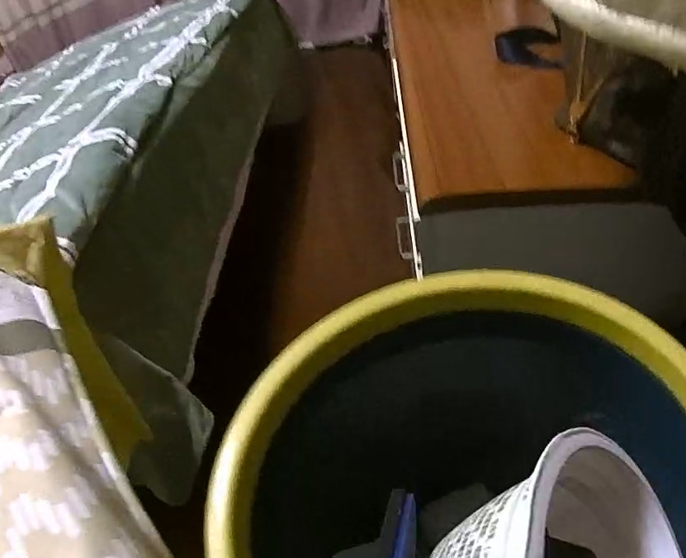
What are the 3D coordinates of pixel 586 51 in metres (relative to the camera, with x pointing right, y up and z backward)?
(0.256, 0.275, -0.493)

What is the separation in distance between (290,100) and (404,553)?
2170 millimetres

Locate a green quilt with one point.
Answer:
[7,121]

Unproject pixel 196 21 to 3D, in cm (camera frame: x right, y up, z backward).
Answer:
(-46.7, 78.0, -134.3)

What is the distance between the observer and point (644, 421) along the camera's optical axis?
21.6 centimetres

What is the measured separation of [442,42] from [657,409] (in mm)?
849

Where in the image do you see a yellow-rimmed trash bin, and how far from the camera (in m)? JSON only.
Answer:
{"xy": [262, 452], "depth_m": 0.216}

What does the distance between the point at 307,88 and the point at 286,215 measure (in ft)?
3.241

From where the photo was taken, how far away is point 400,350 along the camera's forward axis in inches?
10.18

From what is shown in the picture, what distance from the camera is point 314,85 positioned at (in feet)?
7.548

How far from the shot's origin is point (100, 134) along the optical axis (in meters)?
0.831

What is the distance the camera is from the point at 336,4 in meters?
2.437

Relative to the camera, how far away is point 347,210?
5.059 ft

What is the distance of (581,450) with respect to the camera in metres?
0.098

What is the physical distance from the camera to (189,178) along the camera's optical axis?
1.002 m

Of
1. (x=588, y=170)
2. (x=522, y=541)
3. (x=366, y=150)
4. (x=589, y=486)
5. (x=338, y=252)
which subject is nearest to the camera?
(x=522, y=541)

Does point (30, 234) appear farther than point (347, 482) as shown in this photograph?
Yes

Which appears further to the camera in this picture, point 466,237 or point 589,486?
point 466,237

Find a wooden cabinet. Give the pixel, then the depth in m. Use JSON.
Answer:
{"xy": [494, 113], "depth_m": 0.638}

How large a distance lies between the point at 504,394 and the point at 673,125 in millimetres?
249
